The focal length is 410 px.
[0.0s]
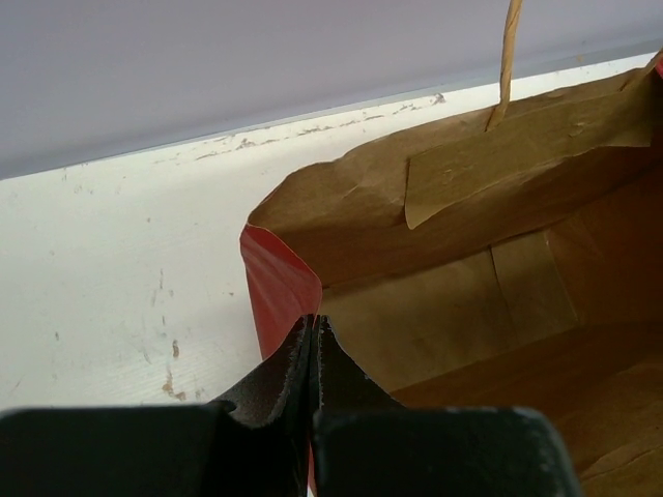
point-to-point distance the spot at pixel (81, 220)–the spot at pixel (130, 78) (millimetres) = 143
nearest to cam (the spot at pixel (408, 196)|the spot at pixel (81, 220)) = spot at pixel (408, 196)
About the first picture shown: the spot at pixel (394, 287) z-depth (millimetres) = 378
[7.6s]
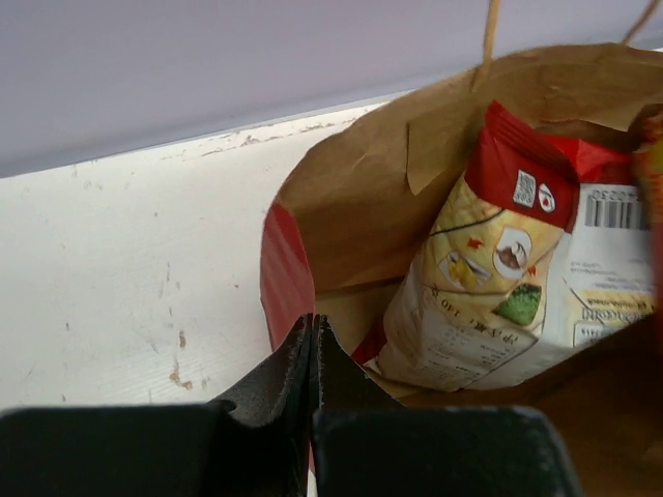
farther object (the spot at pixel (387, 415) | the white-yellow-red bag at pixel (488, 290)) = white-yellow-red bag at pixel (488, 290)
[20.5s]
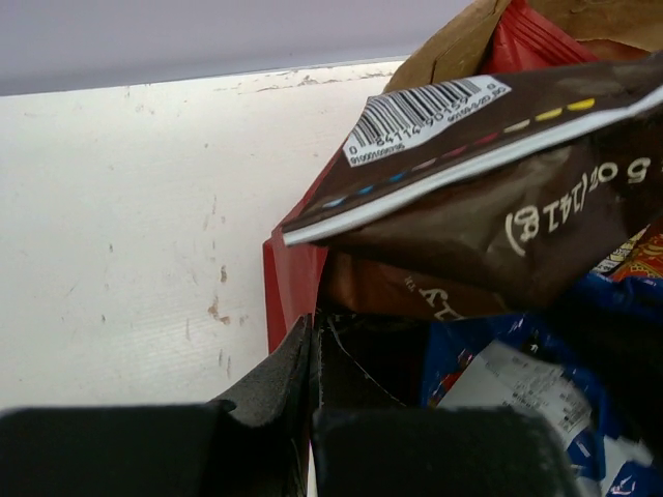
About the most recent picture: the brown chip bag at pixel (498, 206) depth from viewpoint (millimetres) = 83
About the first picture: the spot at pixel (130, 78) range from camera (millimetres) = 333
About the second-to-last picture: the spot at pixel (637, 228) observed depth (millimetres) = 205
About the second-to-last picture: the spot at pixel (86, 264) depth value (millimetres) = 377
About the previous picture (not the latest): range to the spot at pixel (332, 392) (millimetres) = 79
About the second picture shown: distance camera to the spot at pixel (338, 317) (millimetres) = 352
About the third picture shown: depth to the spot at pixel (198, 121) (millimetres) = 391
